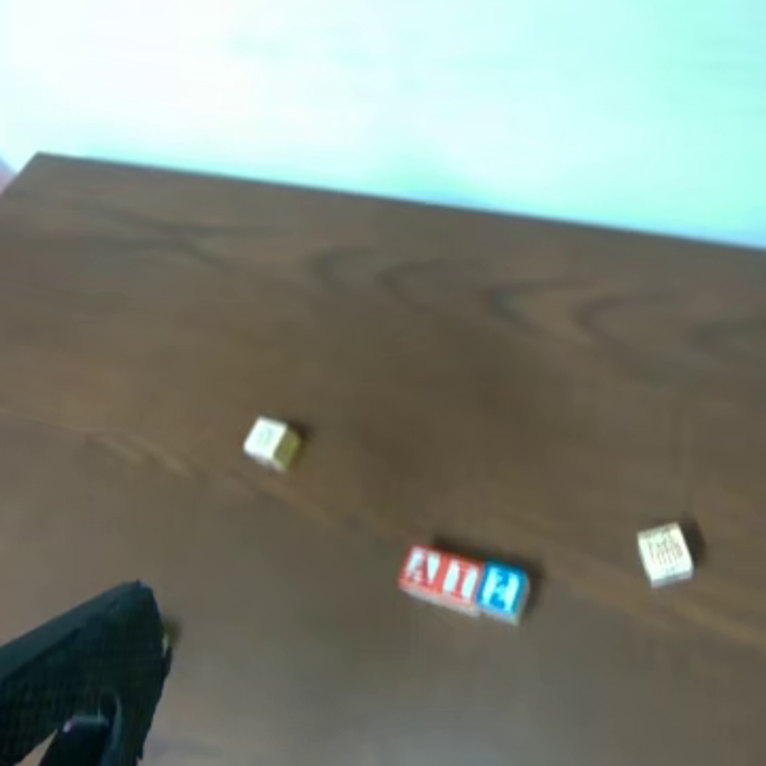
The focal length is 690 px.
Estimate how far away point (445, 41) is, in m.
0.61
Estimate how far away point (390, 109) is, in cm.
69.7
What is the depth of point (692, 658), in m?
0.47
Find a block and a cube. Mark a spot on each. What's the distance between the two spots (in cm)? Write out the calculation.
Block: at (667, 556), depth ≈ 48.2 cm
Cube: at (505, 588), depth ≈ 49.2 cm
Difference in the image plane ≈ 11.5 cm
Depth difference = 49.2 − 48.2 = 1.0 cm
Distance = √(difference in the image plane² + depth difference²) = √(11.5² + 1.0²) = 11.5 cm
